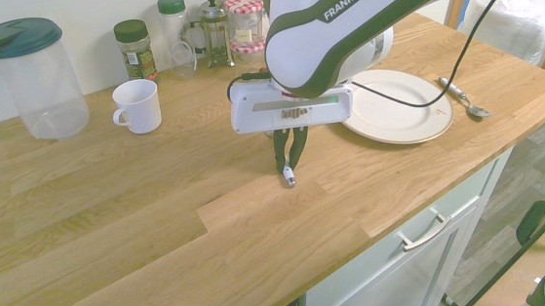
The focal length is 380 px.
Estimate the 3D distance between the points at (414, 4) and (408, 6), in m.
0.005
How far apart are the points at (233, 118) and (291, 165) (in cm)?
15.6
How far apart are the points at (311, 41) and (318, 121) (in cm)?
25.6
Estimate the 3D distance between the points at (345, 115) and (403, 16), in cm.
31.0
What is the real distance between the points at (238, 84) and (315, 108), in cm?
13.1
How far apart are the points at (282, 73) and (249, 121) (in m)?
0.188
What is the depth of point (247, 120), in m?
0.587
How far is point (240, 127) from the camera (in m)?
0.589
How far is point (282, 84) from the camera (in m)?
0.429
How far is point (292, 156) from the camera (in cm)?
65.7
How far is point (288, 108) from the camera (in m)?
0.597
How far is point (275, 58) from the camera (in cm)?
41.8
